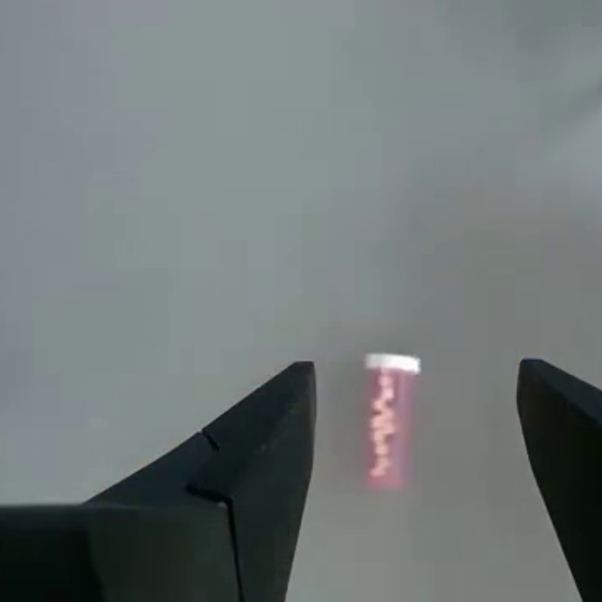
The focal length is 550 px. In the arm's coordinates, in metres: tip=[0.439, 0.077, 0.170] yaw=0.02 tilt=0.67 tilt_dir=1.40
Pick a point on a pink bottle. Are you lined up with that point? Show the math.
Pink bottle: pixel (388, 417)
Going straight down, the gripper lands at: (346, 434)
Gap right in the picture: about 0.021 m
Gap up in the picture: about 0.009 m
Picture right, in the arm's axes = (cos(yaw), sin(yaw)) = (cos(0.02), sin(0.02)) = (1.000, 0.020)
Picture up, in the arm's axes = (-sin(yaw), cos(yaw)) = (-0.020, 1.000)
Move = gap right * picture right + gap up * picture up = 0.021 * (1.000, 0.020) + 0.009 * (-0.020, 1.000) = (0.021, 0.009) m
Target = tip + move = (0.439, 0.077) + (0.021, 0.009) = (0.460, 0.086) m
Length of the move = sqrt(0.021^2 + 0.009^2) = 0.023 m
Lined up (within 0.02 m)? 0.023 >= 0.02, so no
